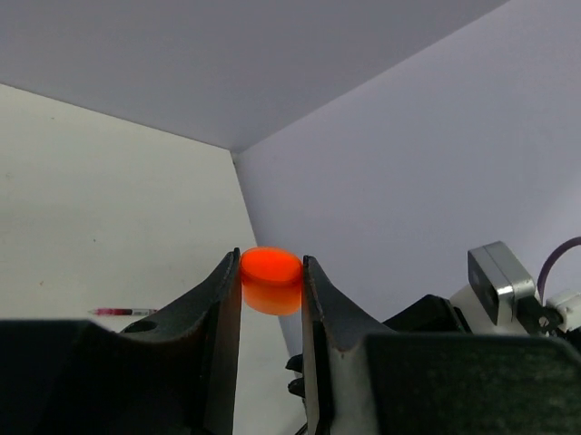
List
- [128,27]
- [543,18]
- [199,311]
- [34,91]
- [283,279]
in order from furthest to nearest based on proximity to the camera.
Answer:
1. [543,18]
2. [34,91]
3. [128,27]
4. [283,279]
5. [199,311]

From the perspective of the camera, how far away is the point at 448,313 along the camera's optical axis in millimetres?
255

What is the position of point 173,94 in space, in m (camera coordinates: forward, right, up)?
(0.658, -0.215, 0.233)

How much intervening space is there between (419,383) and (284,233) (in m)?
0.887

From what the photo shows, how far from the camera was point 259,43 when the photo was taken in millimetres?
596

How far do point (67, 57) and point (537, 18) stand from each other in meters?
0.813

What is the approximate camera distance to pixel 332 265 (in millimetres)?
849

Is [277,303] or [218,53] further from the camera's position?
[218,53]

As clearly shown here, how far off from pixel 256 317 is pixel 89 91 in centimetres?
54.9

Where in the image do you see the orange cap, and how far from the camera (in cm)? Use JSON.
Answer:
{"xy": [270, 279], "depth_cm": 13.3}

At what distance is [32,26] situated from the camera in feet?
1.452

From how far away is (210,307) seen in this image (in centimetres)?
8.8

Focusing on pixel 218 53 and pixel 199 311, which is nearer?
pixel 199 311

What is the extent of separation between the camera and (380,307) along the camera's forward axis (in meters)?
0.791

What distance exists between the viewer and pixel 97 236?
550mm

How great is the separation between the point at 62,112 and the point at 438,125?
0.707m

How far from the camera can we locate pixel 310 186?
2.901 ft

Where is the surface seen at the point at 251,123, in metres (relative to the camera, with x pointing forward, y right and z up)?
(0.853, -0.090, 0.231)
